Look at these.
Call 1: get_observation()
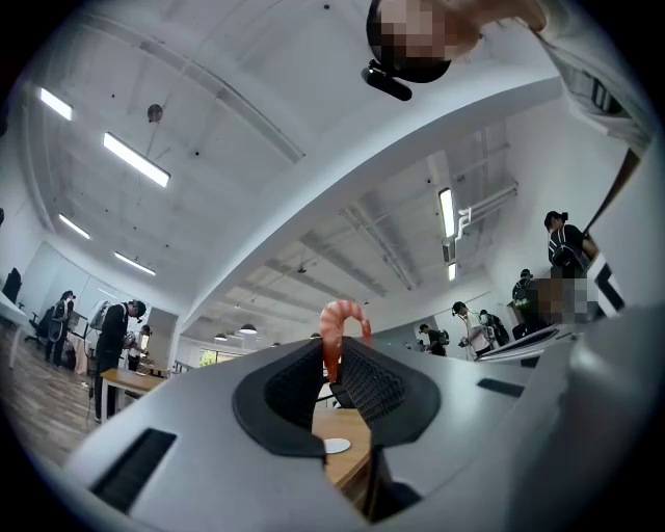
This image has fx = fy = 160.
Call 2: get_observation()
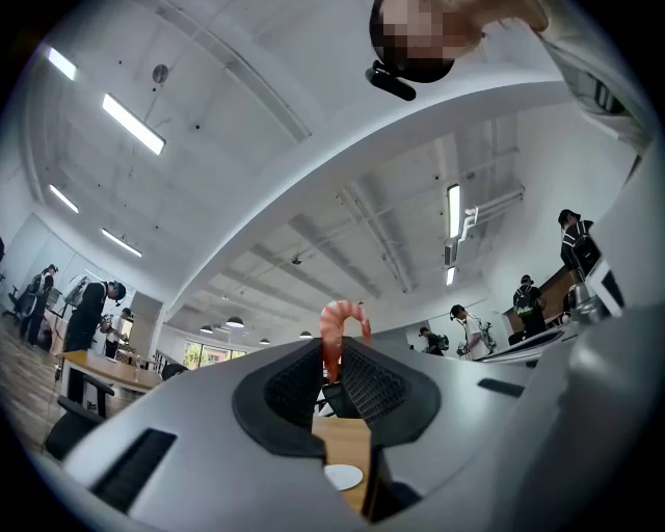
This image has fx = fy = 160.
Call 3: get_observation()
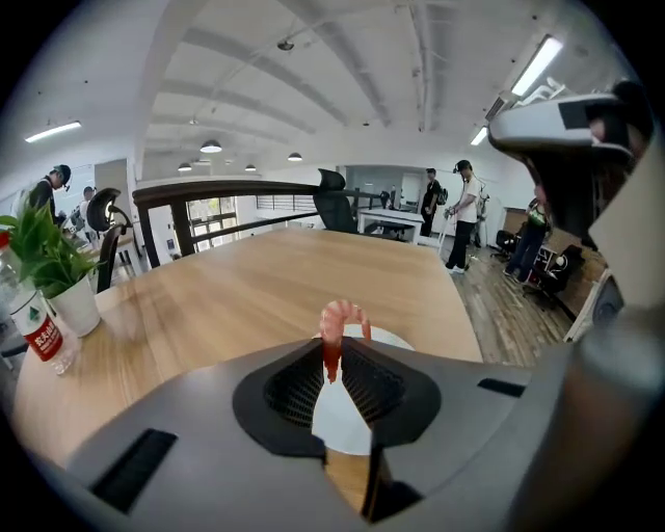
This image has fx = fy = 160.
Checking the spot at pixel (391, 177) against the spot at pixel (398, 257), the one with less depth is the spot at pixel (398, 257).
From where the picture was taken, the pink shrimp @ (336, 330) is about 10 centimetres away.
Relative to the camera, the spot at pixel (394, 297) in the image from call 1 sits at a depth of 597 centimetres.
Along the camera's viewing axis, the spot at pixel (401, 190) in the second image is 237 centimetres out.
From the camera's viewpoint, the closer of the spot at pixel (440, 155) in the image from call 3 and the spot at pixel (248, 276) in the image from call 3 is the spot at pixel (248, 276) in the image from call 3.
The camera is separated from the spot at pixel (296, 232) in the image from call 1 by 127 centimetres.
